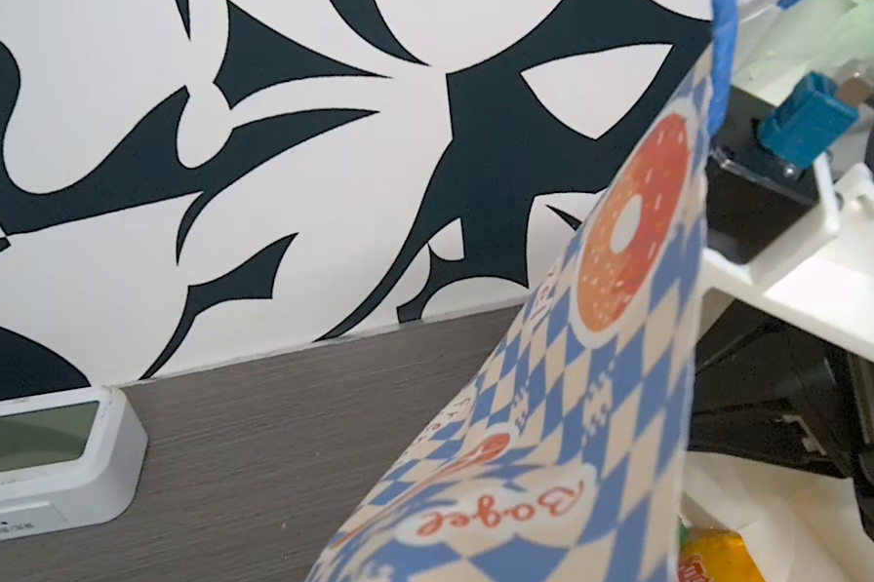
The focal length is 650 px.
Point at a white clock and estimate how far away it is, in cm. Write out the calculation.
Pixel: (30, 464)
Endpoints: (2, 401), (24, 534)
Span in pixels = √((24 - 2)² + (534 - 401)²) = 135 px
Real span ≈ 8.5 cm
Distance from the camera = focal length · real span / span in pixels = 650 · 8.5 / 135 = 40.9 cm
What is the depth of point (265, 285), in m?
0.533
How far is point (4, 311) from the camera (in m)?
0.498
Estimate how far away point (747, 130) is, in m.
0.156
